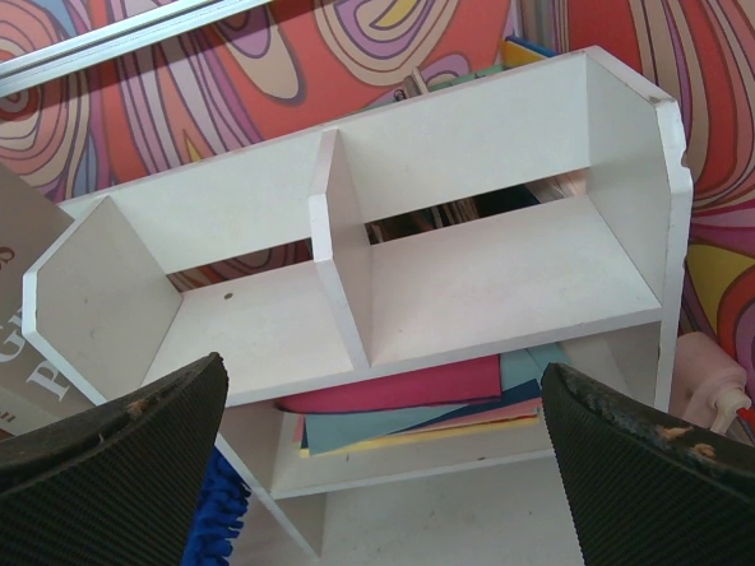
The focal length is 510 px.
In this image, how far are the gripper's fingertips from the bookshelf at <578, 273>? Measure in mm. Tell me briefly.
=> My estimate: 239mm.
